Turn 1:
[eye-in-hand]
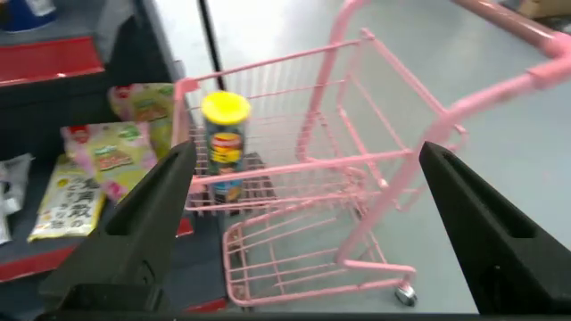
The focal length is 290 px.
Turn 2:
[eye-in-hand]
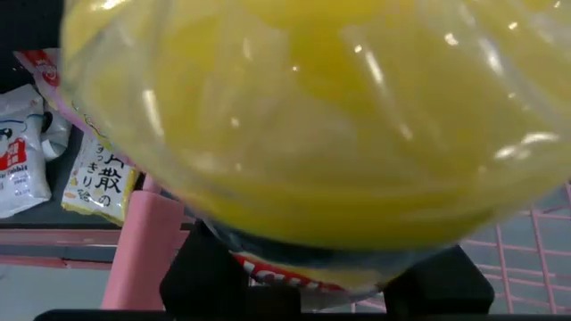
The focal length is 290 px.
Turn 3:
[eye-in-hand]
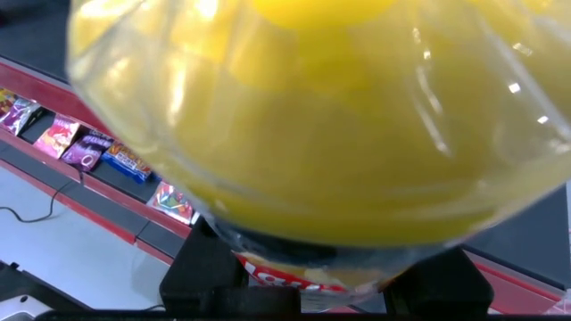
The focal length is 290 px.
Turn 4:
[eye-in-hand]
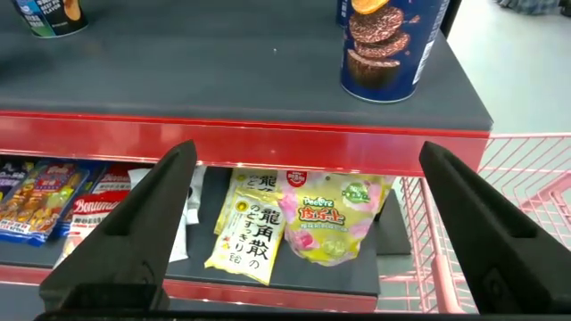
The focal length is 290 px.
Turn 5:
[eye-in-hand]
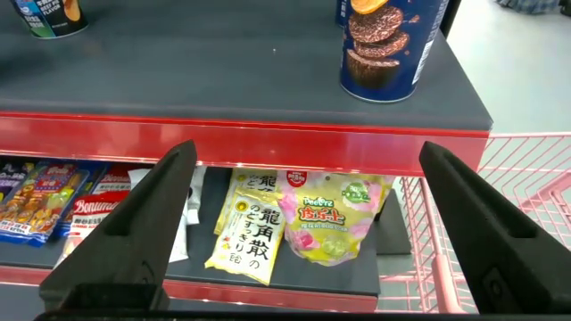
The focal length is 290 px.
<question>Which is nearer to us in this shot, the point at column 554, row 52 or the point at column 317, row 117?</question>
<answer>The point at column 317, row 117.</answer>
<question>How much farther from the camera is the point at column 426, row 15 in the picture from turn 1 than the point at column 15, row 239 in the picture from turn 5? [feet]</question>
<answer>7 feet.</answer>
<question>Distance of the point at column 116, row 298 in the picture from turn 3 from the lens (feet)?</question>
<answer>Around 4 feet.</answer>
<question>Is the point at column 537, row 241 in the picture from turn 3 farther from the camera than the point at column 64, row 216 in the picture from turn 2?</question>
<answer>No.</answer>
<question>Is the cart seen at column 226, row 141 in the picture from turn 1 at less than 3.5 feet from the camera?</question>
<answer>Yes.</answer>
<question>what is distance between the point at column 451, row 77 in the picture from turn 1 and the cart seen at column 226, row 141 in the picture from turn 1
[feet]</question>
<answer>Around 7 feet.</answer>
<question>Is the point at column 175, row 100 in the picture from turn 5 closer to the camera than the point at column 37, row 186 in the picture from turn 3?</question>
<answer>Yes.</answer>
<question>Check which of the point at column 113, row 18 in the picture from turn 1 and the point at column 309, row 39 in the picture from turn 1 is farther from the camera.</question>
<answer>The point at column 309, row 39 in the picture from turn 1.</answer>
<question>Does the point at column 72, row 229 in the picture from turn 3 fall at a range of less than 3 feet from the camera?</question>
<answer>No.</answer>
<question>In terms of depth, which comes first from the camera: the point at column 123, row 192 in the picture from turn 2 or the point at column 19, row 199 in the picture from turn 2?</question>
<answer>The point at column 123, row 192 in the picture from turn 2.</answer>
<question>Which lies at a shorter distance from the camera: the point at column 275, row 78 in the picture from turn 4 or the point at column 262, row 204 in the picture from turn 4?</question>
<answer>The point at column 275, row 78 in the picture from turn 4.</answer>
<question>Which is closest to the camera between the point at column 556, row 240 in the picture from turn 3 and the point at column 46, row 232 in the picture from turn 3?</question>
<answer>The point at column 556, row 240 in the picture from turn 3.</answer>
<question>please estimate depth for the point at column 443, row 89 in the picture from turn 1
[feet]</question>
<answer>Around 7 feet.</answer>
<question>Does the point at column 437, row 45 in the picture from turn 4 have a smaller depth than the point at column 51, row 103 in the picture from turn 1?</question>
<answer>Yes.</answer>
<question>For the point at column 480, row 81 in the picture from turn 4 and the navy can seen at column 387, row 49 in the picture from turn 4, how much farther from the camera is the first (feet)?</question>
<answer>Around 6 feet.</answer>
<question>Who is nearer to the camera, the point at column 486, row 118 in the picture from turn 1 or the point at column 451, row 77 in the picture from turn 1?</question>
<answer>The point at column 486, row 118 in the picture from turn 1.</answer>
